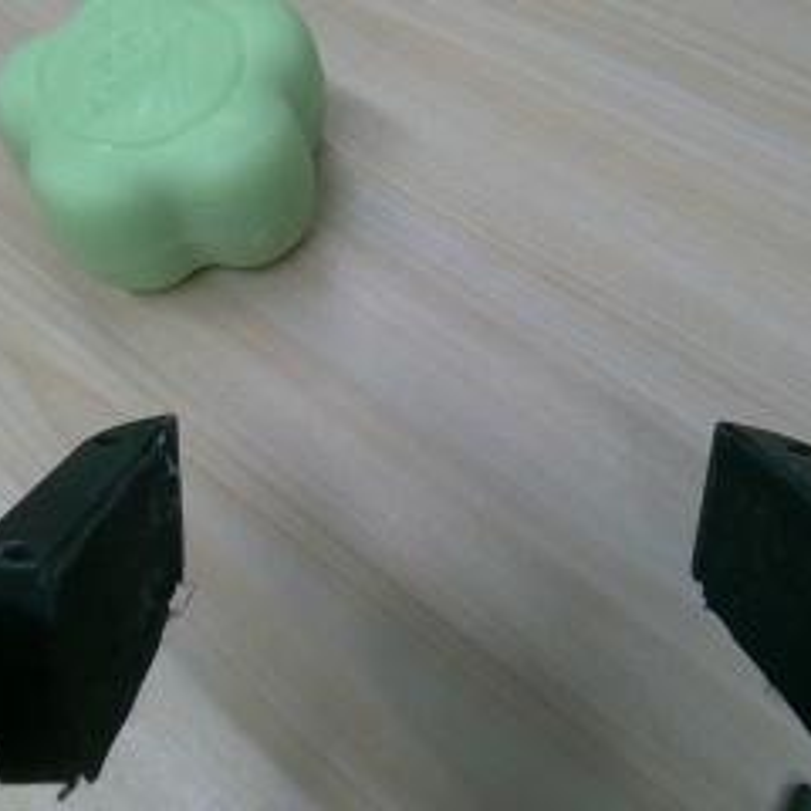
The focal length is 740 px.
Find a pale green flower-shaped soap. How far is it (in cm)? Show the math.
Position in the image: (157, 106)
Edge pixels: (5, 145), (315, 145)
Apparent size = 315 - 5 = 310 px
Physical size: about 6.1 cm
Depth = focal length * physical size / apparent size = 740 * 6.1 / 310 = 14.6 cm
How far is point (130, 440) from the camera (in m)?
0.086
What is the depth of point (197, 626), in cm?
13.4
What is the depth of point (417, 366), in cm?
14.9
